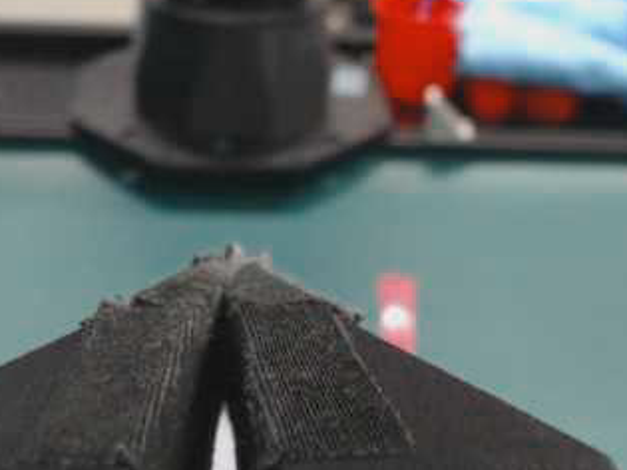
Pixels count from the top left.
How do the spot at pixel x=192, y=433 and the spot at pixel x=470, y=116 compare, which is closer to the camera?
The spot at pixel x=192, y=433.
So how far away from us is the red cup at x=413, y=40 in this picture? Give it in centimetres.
85.4 cm.
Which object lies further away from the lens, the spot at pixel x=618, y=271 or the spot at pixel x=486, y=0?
The spot at pixel x=486, y=0.
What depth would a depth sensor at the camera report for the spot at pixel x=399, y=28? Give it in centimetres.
85.4 cm.
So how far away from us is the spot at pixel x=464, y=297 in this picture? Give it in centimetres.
67.6 cm.
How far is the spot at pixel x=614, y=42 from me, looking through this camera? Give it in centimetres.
90.3 cm.
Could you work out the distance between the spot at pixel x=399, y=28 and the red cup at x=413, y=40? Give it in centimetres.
1.2 cm.
